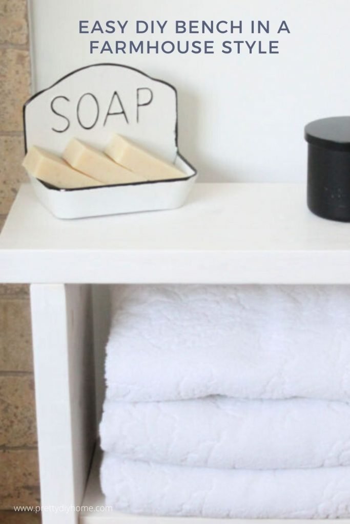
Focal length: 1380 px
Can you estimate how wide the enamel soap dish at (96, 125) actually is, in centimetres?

16.2 cm

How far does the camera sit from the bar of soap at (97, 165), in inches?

50.1 in

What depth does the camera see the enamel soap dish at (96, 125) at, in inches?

52.4 in

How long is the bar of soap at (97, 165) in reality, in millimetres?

78 mm

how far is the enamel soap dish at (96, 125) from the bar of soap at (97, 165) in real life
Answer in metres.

0.071 m

